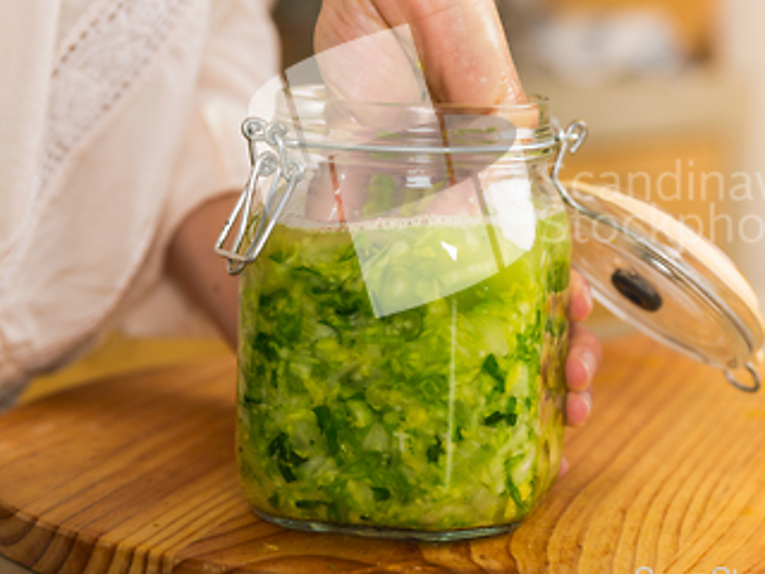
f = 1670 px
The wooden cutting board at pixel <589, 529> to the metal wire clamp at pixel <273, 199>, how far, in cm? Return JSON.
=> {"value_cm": 15.7}
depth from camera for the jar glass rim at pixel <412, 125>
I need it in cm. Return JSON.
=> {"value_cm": 54.3}
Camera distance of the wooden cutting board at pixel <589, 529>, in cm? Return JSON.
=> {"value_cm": 57.5}
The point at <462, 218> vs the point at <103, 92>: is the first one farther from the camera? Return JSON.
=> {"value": false}
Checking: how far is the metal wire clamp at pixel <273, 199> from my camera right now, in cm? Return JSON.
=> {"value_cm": 56.1}
